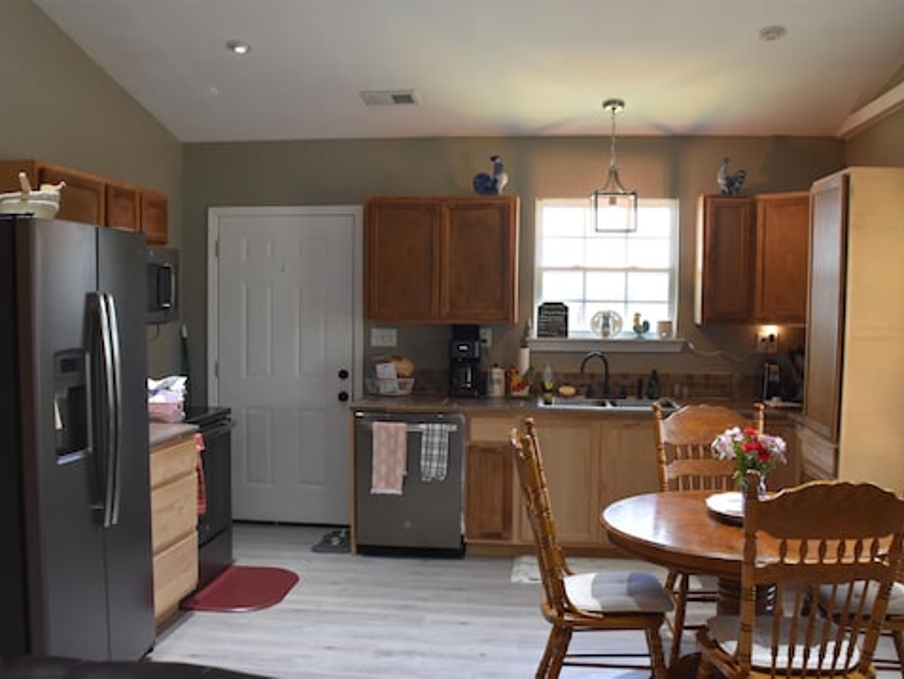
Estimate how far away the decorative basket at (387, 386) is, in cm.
485.4
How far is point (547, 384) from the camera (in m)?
4.805
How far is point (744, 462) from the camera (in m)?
2.553
